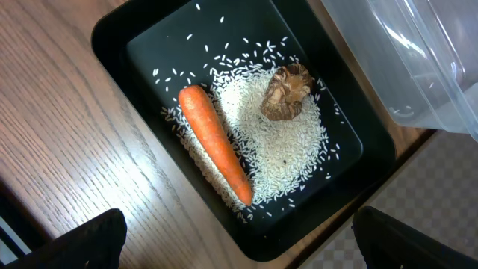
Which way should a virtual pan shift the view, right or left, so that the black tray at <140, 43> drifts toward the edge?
Right.
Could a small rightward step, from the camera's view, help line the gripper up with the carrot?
No.
